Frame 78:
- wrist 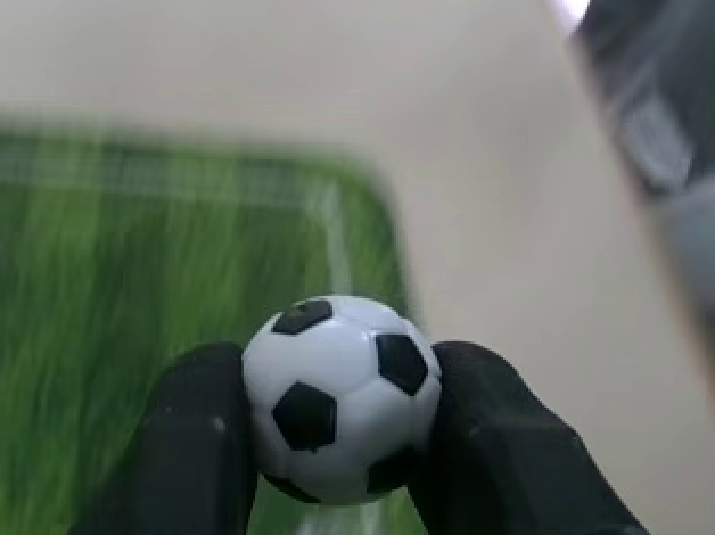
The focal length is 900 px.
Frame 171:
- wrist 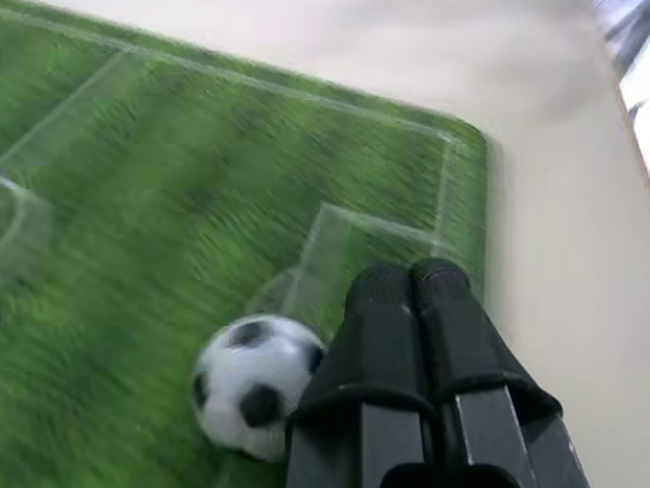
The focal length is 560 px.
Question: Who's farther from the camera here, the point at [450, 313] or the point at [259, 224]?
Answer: the point at [259, 224]

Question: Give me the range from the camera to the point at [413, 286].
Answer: 9.0 cm

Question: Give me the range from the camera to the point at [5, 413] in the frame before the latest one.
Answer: 12.7 cm

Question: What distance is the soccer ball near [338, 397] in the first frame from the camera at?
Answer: 8.4 cm

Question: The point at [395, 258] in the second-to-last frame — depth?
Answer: 16.2 cm

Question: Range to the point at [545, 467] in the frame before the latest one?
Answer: 7.1 cm

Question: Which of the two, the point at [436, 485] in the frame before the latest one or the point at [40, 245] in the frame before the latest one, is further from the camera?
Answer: the point at [40, 245] in the frame before the latest one

